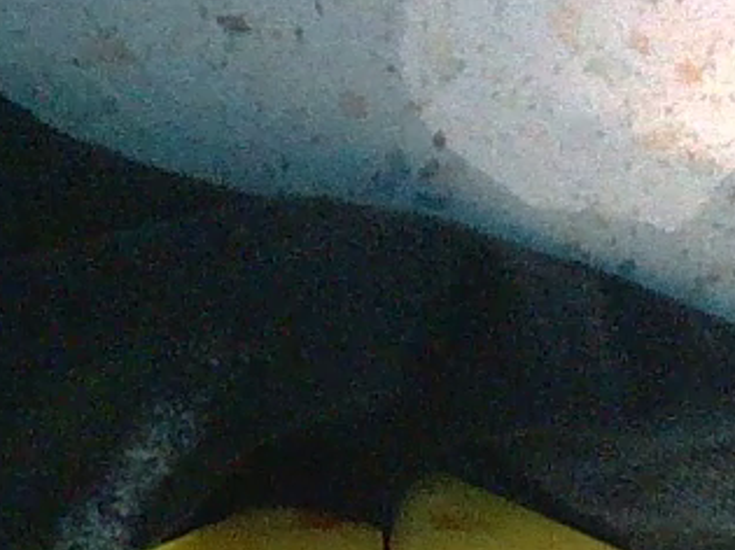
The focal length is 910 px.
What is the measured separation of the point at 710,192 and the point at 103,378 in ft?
0.198

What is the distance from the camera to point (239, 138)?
76 millimetres

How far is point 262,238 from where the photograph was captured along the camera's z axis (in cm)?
7.8

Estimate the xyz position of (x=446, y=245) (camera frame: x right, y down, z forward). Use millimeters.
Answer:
(7, -3, 84)

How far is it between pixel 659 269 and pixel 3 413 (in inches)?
2.53

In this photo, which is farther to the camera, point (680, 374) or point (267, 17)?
point (680, 374)

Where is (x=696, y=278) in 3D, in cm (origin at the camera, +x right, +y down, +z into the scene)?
(3.5, 0.0, 9.7)

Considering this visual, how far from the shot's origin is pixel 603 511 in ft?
0.326

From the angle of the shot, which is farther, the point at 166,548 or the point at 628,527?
the point at 628,527

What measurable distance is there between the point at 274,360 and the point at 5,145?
2.8 centimetres

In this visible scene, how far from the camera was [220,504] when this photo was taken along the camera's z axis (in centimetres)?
8.3

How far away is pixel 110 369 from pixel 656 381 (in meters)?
0.053

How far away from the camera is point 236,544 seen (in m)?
0.076

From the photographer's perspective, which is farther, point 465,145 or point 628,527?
point 628,527

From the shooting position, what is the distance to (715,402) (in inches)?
3.75

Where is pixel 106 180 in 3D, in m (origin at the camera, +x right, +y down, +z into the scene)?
(-0.021, -0.008, 0.075)

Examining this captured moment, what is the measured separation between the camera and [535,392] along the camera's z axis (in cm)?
8.6

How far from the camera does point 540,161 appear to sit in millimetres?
84

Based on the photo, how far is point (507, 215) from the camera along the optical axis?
87 mm

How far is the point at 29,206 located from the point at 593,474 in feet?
0.200

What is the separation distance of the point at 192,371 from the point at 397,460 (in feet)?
0.072
